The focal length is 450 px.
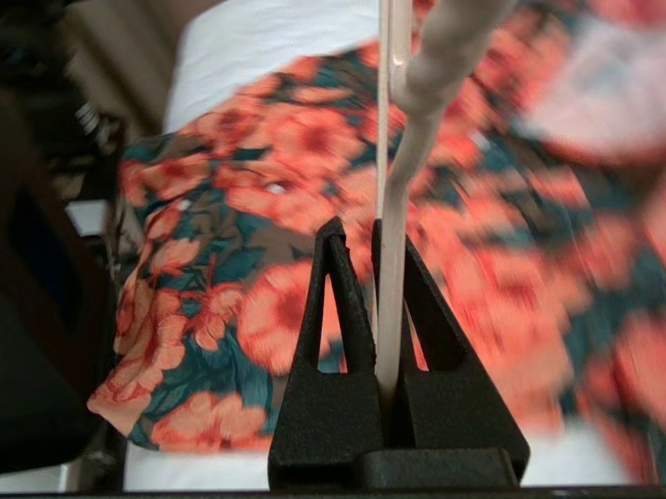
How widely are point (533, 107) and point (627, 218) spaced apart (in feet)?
0.483

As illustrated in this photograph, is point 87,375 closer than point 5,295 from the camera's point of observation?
No

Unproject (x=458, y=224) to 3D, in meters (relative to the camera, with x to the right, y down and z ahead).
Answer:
(0.105, -0.021, 0.375)

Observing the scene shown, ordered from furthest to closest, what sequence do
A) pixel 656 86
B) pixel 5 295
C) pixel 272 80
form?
pixel 272 80
pixel 656 86
pixel 5 295

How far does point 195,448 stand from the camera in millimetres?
322

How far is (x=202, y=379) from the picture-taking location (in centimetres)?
36.2

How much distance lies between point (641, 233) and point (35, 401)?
48.8cm

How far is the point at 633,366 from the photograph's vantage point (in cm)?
27.0

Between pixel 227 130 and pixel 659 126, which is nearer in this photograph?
pixel 659 126

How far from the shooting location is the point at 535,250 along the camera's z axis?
343mm

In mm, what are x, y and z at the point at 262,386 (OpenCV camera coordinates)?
(-54, 104, 338)

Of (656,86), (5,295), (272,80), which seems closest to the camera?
(5,295)

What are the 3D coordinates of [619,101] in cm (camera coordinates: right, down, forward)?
(25.8, -13.3, 40.0)

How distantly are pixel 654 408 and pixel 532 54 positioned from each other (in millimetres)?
368

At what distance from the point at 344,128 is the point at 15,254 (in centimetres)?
33.1

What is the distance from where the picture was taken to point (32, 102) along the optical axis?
1.898 ft

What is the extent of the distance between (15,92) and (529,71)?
620 mm

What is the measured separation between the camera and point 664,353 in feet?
0.883

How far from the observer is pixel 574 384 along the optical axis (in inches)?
10.90

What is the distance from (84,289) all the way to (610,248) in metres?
0.459

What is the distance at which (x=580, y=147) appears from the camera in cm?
37.7

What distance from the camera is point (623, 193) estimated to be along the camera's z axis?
1.143ft

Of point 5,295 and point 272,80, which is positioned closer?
point 5,295
